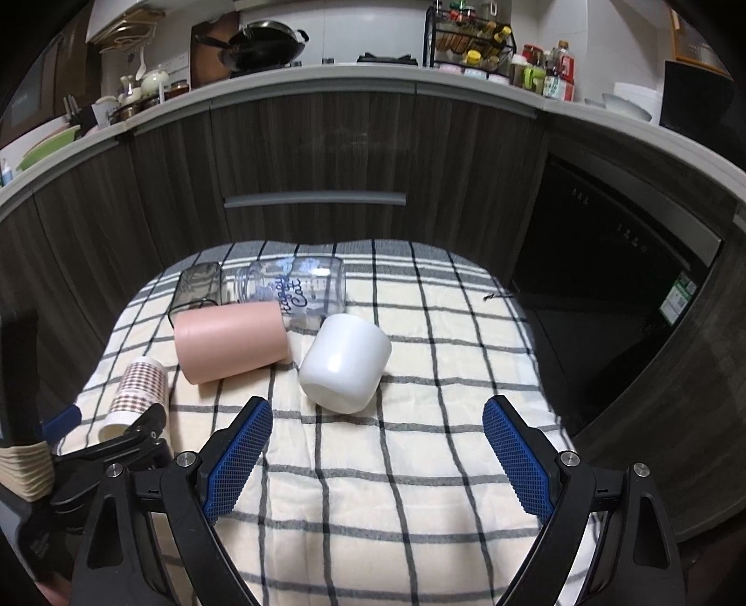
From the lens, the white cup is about eight inches away.
